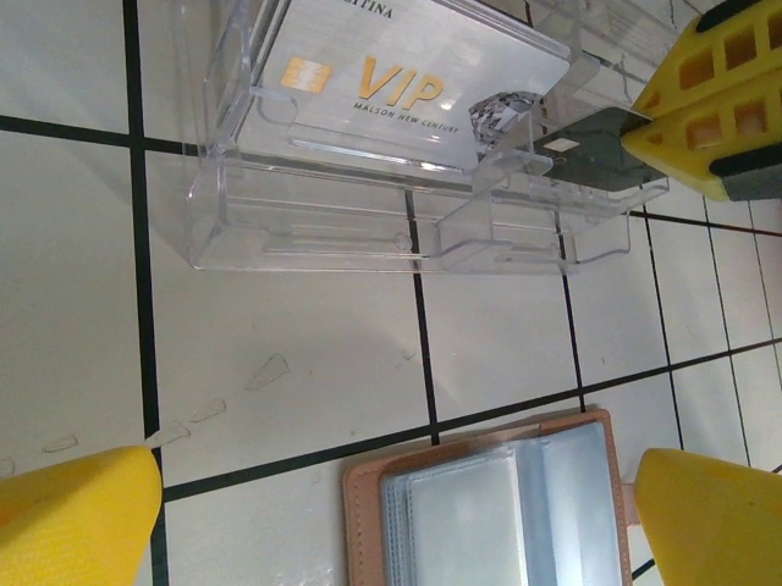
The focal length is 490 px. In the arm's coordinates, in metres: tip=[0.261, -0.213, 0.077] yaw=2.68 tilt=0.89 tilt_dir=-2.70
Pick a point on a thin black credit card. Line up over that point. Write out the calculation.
Thin black credit card: at (589, 137)
Spot straight below the gripper: (258, 442)
Error right in the picture ≈ 0.093 m
Error up in the picture ≈ 0.105 m
Picture right, in the arm's axes = (cos(yaw), sin(yaw)) = (cos(2.68), sin(2.68)) = (-0.895, 0.445)
Picture up, in the arm's axes = (-sin(yaw), cos(yaw)) = (-0.445, -0.895)
Move = error right · picture right + error up · picture up = 0.093 · (-0.895, 0.445) + 0.105 · (-0.445, -0.895) = (-0.130, -0.053) m
Target = tip + move = (0.261, -0.213) + (-0.130, -0.053) = (0.131, -0.266) m
Distance to move = √((-0.130)² + (-0.053)²) = 0.140 m
Lined up already (within 0.02 m)? 0.140 ≥ 0.02, so no
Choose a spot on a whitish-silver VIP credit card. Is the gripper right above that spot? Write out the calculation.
Whitish-silver VIP credit card: at (403, 73)
Spot straight below the gripper: (258, 442)
Error right in the picture ≈ 0.012 m
Error up in the picture ≈ 0.099 m
Picture right, in the arm's axes = (cos(yaw), sin(yaw)) = (cos(2.68), sin(2.68)) = (-0.895, 0.445)
Picture up, in the arm's axes = (-sin(yaw), cos(yaw)) = (-0.445, -0.895)
Move = error right · picture right + error up · picture up = 0.012 · (-0.895, 0.445) + 0.099 · (-0.445, -0.895) = (-0.055, -0.083) m
Target = tip + move = (0.261, -0.213) + (-0.055, -0.083) = (0.206, -0.296) m
Distance to move = √((-0.055)² + (-0.083)²) = 0.100 m
Lined up (within 0.02 m)? 0.100 ≥ 0.02, so no
